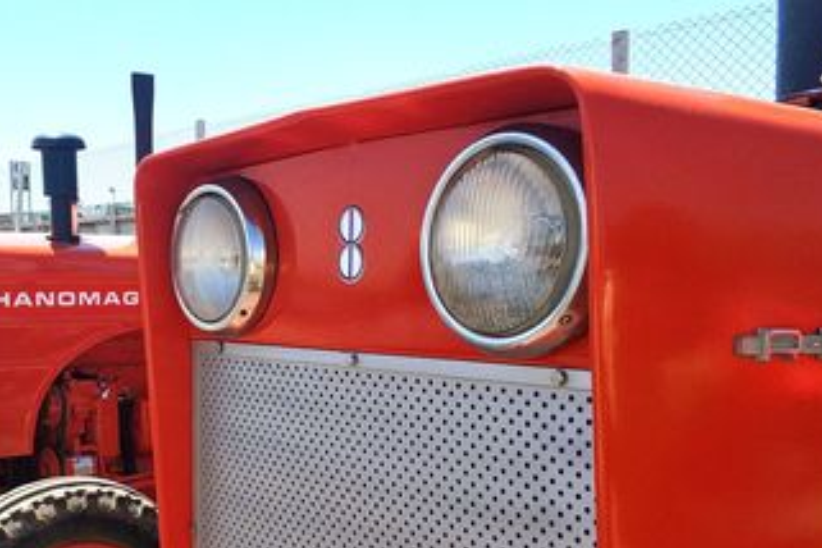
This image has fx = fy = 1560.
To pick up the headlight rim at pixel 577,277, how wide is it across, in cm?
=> Best guess: 18.8 centimeters.
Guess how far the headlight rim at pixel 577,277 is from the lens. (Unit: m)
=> I'd say 1.284 meters.
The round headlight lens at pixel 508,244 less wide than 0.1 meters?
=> nope
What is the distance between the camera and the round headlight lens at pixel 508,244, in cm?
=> Approximately 132.5 centimeters.
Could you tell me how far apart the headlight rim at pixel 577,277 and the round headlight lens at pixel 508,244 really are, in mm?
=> About 71 millimeters, straight-line.
